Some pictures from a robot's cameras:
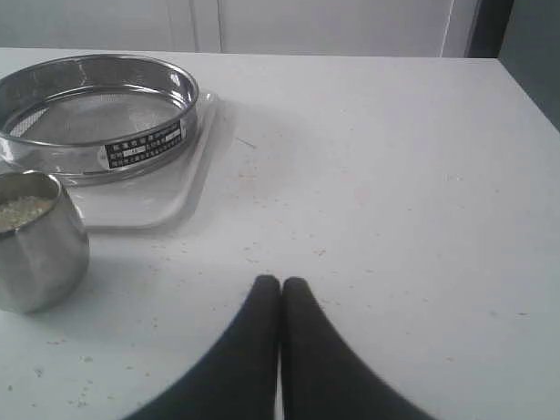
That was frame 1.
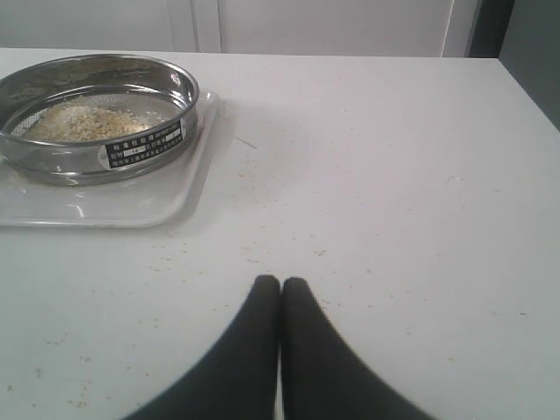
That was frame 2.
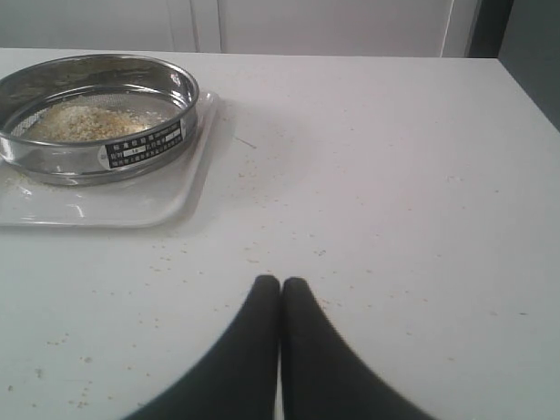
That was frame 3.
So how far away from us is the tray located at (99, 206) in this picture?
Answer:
Approximately 41 cm.
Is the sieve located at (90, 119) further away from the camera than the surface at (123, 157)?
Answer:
Yes.
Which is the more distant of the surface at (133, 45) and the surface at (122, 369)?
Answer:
The surface at (133, 45).
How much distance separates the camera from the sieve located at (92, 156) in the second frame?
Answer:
Approximately 40 cm.
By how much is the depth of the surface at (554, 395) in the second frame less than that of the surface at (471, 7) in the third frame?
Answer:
57 cm.
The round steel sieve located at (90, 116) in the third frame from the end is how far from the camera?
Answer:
Approximately 52 cm.
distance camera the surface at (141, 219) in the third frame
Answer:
Approximately 39 cm.
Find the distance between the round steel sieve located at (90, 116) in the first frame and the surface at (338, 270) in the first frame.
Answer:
Approximately 35 cm.
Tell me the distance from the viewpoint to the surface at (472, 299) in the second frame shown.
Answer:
Approximately 32 cm.
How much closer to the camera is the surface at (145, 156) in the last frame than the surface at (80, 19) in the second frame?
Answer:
50 cm.
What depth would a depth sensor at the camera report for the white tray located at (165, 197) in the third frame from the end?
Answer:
Approximately 41 cm.
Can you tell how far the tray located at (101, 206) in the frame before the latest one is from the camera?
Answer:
Approximately 41 cm.
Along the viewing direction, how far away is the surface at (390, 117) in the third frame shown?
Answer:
Approximately 53 cm.
